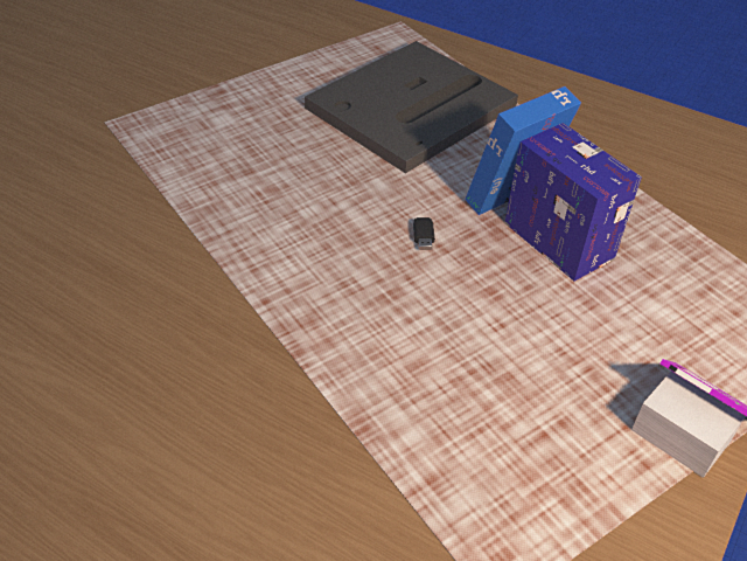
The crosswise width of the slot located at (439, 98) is 2.4 cm.
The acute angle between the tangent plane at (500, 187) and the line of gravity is 13°.
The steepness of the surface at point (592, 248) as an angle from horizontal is 90°.
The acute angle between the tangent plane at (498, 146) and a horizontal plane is 90°.
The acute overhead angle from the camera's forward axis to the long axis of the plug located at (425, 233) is 3°.
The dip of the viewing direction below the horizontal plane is 46°.
